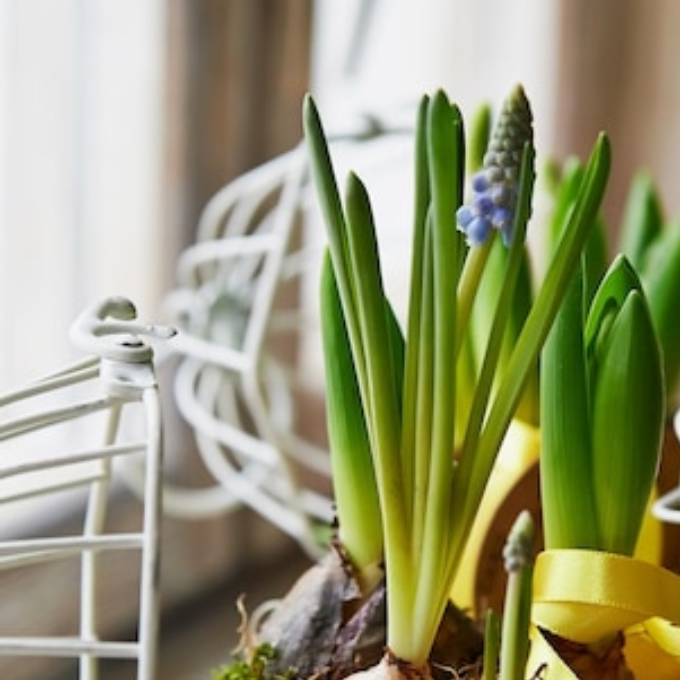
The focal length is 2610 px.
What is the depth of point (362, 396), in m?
0.711
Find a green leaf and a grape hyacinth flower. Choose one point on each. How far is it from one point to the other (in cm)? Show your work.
Green leaf: at (349, 434), depth ≈ 70.8 cm
Grape hyacinth flower: at (498, 175), depth ≈ 65.4 cm
Gap in the image plane ≈ 7.7 cm
Depth gap = 70.8 − 65.4 = 5.4 cm
Total distance = √(gap in the image plane² + depth gap²) = √(7.7² + 5.4²) = 9.4 cm
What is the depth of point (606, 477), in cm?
70.8
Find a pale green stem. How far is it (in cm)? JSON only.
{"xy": [511, 660], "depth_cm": 64.1}
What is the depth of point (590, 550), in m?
0.711
